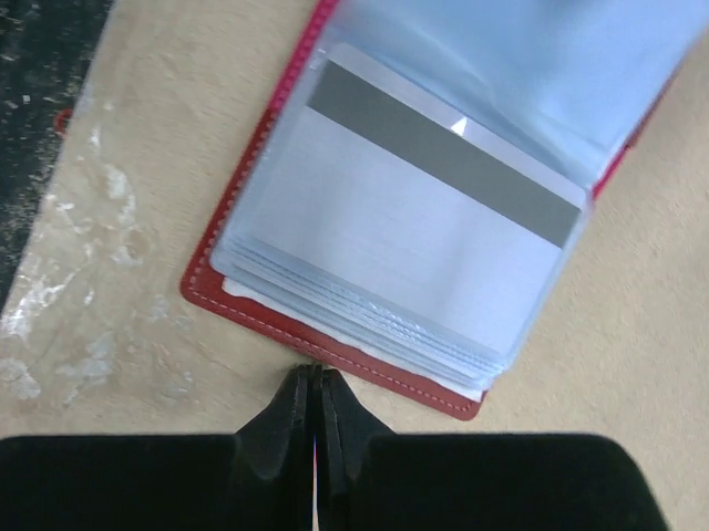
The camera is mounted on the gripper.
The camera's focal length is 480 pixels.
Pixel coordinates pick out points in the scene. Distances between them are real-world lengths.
The Euclidean distance from the point at [260, 269] to the point at [236, 330] measures 2.8 centimeters.
The camera's distance to the point at [260, 269] comes out to 12.7 centimeters.
The segment joining the point at [38, 190] and the point at [499, 52] has a length of 13.1 centimeters.
The real-world distance between the point at [460, 299] and the point at [6, 299] is approximately 12.9 centimeters.
